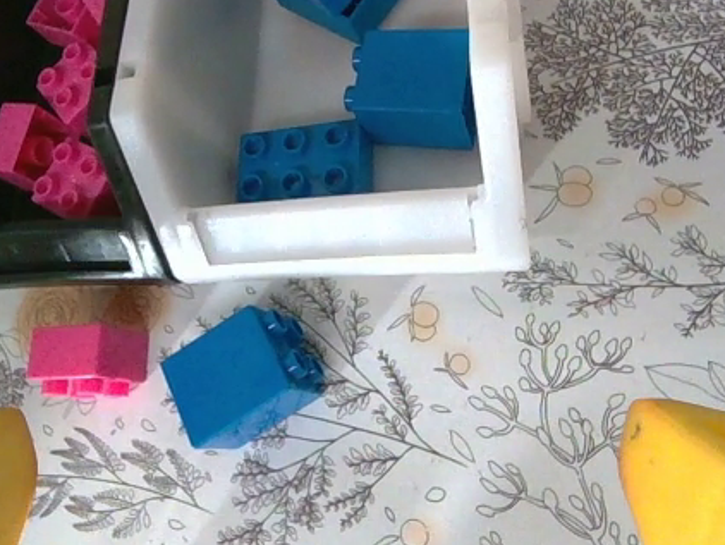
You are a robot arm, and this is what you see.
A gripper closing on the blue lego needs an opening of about 4.9 centimeters.
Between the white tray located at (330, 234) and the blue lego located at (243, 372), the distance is 5.3 centimeters.
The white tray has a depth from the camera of 21.3 centimeters.
